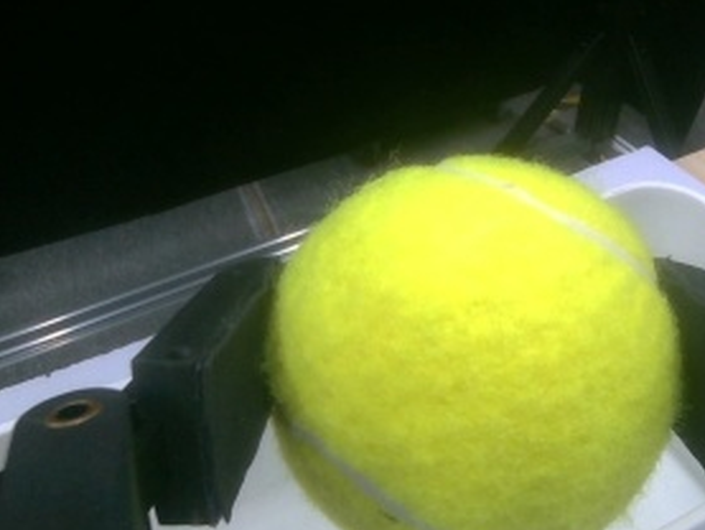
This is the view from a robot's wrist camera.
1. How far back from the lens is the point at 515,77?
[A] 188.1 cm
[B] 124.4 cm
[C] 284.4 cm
[B] 124.4 cm
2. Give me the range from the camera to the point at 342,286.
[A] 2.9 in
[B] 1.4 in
[A] 2.9 in
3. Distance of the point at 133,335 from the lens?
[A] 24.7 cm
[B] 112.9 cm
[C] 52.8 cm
[B] 112.9 cm
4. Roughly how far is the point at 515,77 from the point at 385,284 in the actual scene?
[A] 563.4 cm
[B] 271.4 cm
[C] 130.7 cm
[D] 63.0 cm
[C] 130.7 cm
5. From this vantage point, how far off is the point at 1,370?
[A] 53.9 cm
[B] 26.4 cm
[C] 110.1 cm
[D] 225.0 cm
[C] 110.1 cm
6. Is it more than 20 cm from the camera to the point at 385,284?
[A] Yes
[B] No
[B] No
